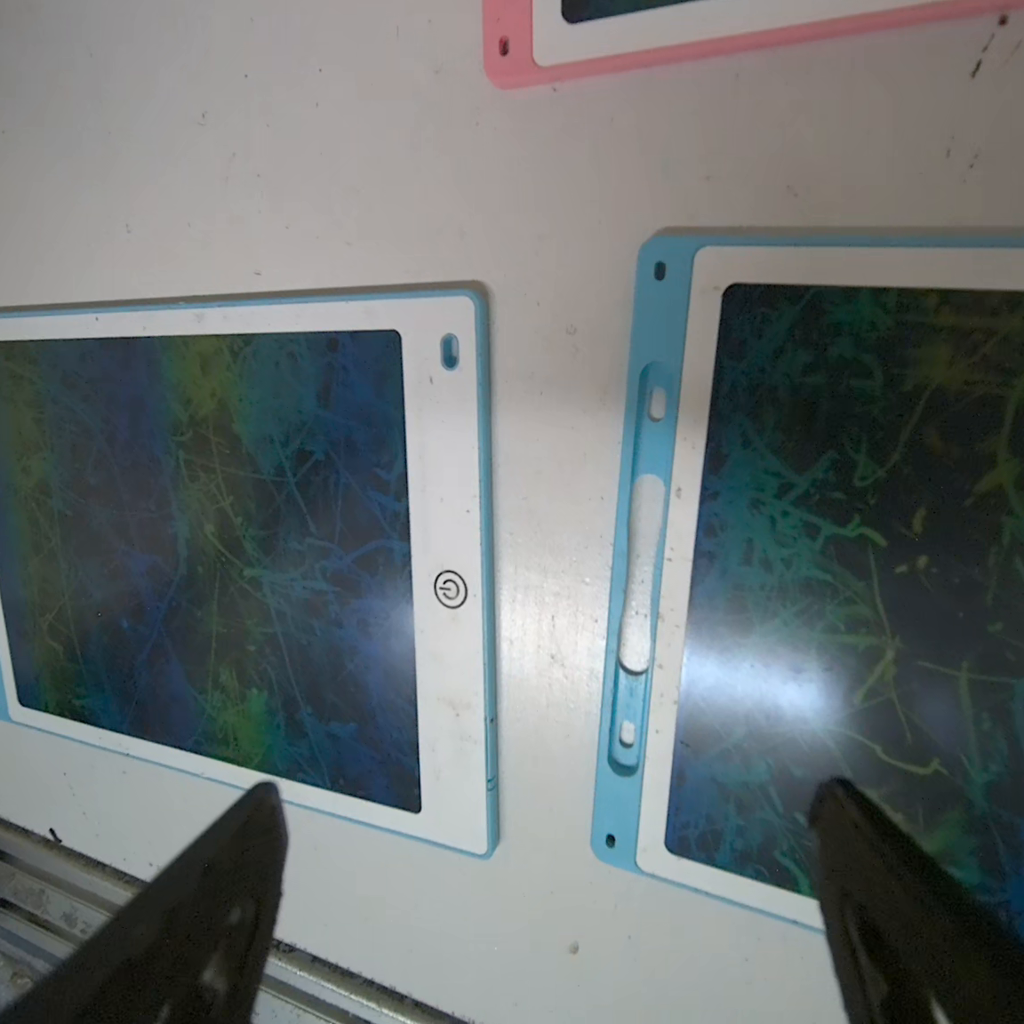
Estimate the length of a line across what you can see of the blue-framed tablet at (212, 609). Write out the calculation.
Actual size ≈ 19.0 cm
Opposite edges: (206, 301), (216, 778)
Apparent size = √((216 − 206)² + (778 − 301)²) = 477 px
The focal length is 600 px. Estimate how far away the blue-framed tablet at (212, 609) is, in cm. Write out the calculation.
Depth = focal length × actual size / apparent size = 600 × 19.0 / 477 = 23.9 cm
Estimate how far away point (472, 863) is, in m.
0.226
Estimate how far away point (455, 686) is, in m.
0.213
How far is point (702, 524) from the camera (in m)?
0.176
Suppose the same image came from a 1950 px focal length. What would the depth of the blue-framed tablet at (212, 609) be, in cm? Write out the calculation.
Depth = focal length × actual size / apparent size = 1950 × 19.0 / 477 = 77.7 cm
